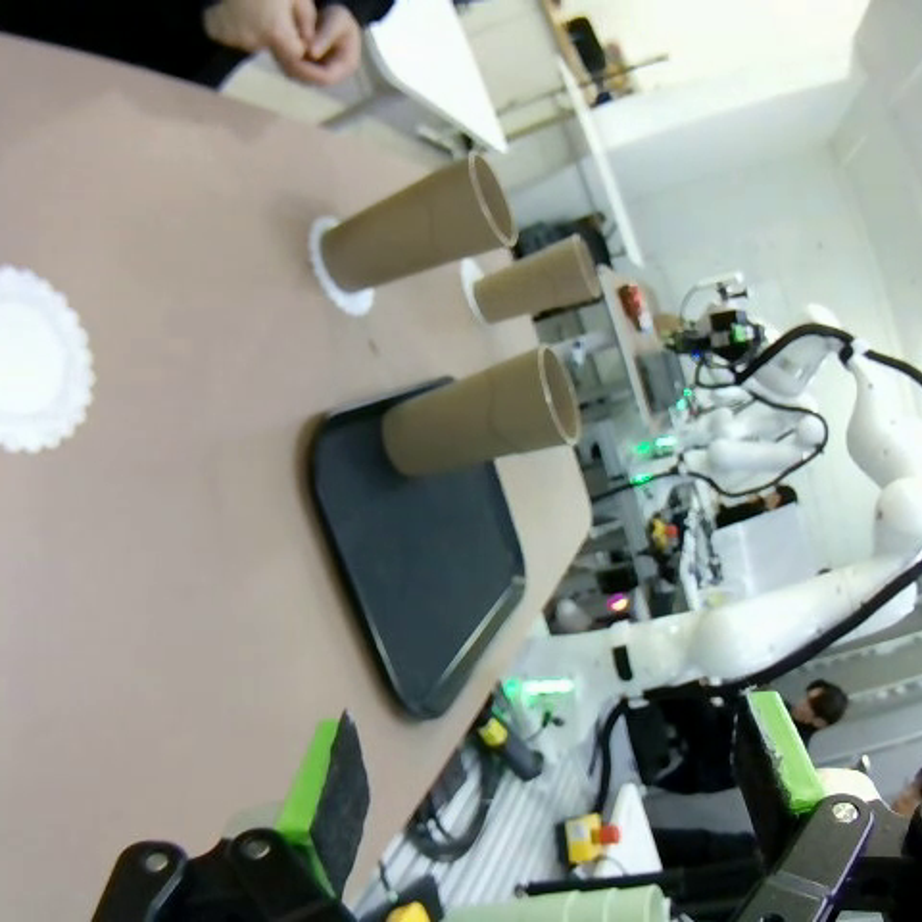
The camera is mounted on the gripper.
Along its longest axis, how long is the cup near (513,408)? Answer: I'd put the cup near (513,408) at 17.1 cm.
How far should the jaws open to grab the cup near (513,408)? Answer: About 7.3 cm.
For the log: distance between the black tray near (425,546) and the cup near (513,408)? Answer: Around 16.3 cm, point to point.
